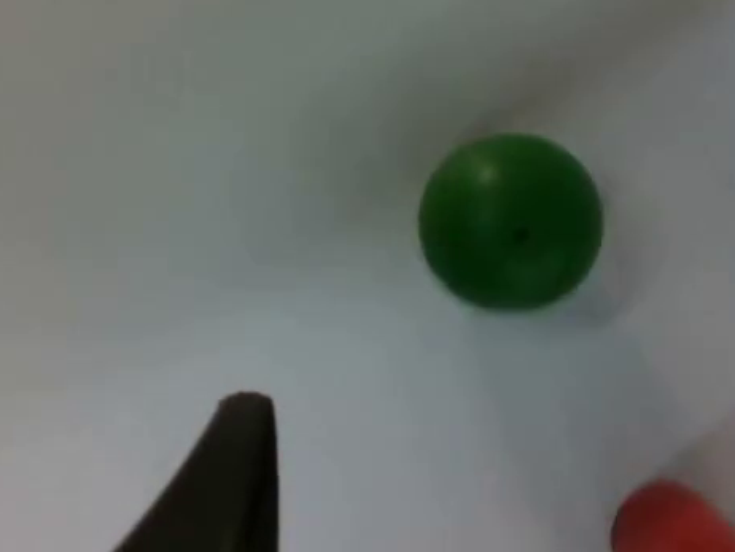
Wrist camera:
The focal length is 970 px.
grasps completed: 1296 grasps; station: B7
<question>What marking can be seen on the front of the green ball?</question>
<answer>There is a small dark spot on it.</answer>
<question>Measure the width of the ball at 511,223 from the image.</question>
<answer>4.2 cm</answer>
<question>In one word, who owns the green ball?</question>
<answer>Unknown</answer>
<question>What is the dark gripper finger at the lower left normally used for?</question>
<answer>It is normally used for gripping and holding objects.</answer>
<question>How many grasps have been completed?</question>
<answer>1296 grasps have been completed.</answer>
